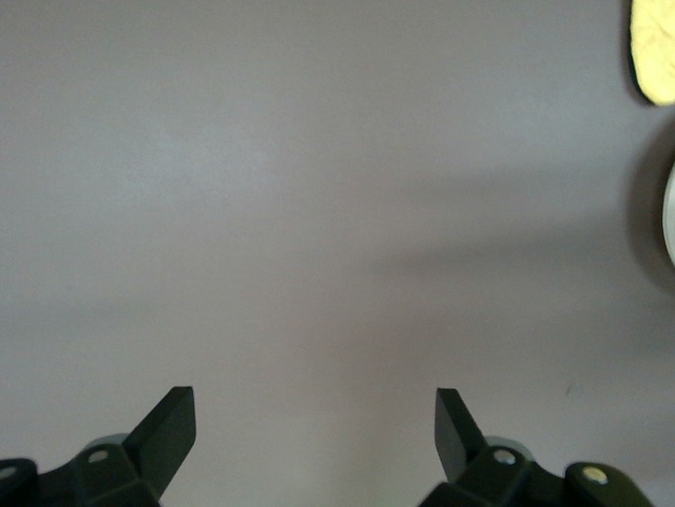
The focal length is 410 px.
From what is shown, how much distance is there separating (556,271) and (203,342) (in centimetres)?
52.2

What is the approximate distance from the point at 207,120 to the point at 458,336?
0.461 metres

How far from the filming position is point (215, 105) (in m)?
0.529

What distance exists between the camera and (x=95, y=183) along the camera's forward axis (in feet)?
1.798

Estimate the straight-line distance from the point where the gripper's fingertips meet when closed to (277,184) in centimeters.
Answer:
42.5

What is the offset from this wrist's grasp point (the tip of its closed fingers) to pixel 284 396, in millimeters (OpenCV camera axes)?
(-75, 147, 453)

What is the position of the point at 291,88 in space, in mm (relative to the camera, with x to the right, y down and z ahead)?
(-64, -219, 526)

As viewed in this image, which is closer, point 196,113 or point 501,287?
point 196,113

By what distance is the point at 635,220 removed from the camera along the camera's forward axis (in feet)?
1.866

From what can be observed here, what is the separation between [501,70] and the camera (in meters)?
0.525

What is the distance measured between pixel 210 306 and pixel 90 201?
0.216 metres

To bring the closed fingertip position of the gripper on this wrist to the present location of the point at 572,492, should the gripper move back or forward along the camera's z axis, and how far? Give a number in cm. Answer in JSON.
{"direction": "back", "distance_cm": 7.0}

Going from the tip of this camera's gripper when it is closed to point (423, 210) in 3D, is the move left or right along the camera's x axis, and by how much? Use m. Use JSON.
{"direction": "right", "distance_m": 0.124}

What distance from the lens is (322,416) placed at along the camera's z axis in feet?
2.052

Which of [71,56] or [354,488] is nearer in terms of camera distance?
[71,56]

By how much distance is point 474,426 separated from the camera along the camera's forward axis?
122 millimetres

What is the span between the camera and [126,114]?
530 millimetres

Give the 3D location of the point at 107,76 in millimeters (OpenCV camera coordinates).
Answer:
(-300, -233, 520)

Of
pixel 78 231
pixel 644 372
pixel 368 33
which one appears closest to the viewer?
pixel 368 33

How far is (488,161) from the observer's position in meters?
0.549

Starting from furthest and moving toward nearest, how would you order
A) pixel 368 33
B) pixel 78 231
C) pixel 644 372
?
pixel 644 372 → pixel 78 231 → pixel 368 33

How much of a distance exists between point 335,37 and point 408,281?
335 mm

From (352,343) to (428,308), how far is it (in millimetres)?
122

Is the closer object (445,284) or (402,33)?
(402,33)

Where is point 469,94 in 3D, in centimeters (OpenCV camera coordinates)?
(16.8, -21.3, 53.1)

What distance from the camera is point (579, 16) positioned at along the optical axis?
51.3cm

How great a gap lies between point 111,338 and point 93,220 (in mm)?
174
